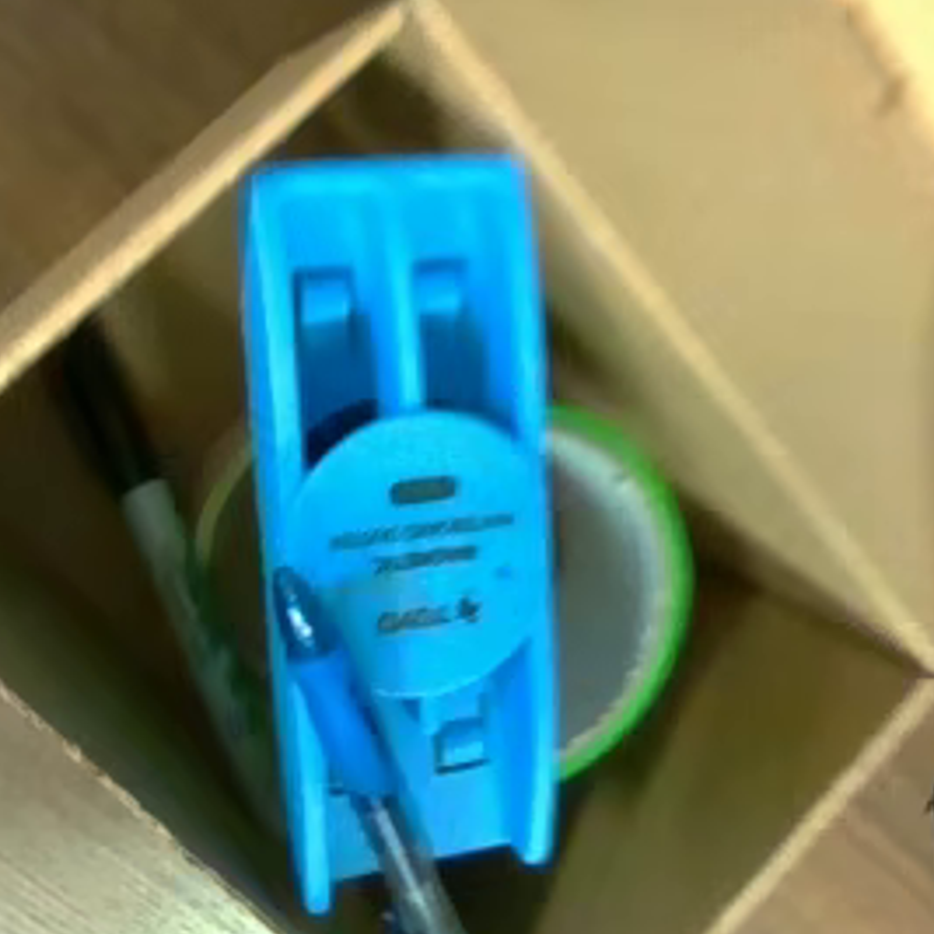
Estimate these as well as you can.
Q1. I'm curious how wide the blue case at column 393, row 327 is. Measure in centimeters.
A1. Around 5.4 cm across.

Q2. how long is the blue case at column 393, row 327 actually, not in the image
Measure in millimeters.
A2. It's 134 mm long.

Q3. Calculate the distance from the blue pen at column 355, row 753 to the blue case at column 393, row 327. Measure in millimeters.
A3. Around 78 mm.

